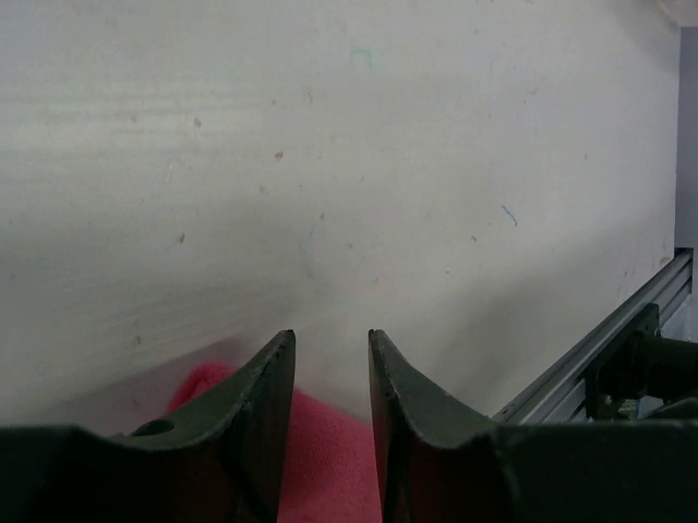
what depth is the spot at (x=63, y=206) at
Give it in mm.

About 122 millimetres

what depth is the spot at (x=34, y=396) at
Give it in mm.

About 120 millimetres

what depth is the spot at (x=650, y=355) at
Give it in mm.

About 418 millimetres

